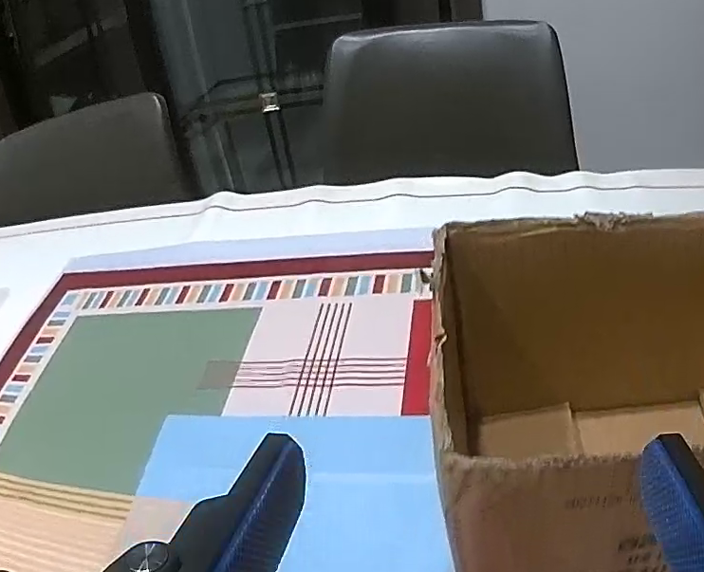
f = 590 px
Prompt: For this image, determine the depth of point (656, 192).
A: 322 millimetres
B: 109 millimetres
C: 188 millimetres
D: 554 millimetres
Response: D

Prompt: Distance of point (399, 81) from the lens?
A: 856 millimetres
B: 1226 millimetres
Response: A

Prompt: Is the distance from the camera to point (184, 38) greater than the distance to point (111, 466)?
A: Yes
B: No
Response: A

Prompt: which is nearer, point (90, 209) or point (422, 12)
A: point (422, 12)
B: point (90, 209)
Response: B

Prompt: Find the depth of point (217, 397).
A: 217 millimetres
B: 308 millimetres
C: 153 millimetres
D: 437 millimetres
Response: D

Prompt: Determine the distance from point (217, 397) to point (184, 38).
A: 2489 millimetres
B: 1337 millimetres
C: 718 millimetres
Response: B

